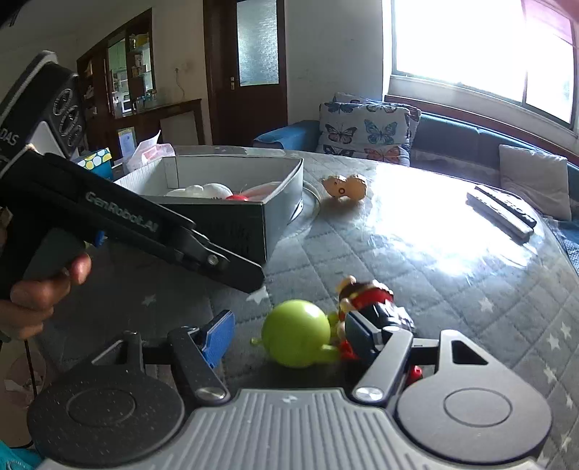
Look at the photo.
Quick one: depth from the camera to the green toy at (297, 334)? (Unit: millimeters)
178mm, roughly.
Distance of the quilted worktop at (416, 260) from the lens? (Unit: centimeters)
Looks like 29.6cm.
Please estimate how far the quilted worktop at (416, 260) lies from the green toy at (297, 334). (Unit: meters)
It comes to 0.194m.
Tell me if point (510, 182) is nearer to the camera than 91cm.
no
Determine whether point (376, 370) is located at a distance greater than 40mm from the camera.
yes
